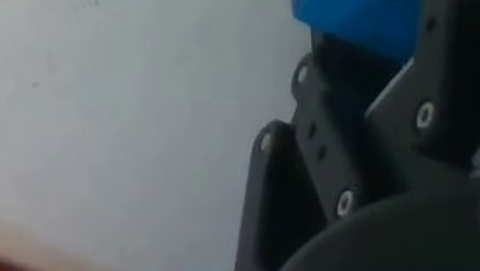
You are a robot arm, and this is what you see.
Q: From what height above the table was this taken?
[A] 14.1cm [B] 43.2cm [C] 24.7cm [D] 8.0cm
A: C
